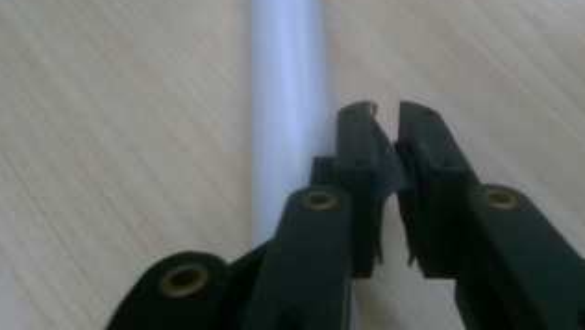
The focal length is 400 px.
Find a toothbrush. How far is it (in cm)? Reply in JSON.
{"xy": [286, 52], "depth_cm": 12.8}
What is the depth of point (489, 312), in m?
0.061
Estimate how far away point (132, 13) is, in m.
0.145
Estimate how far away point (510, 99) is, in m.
0.143
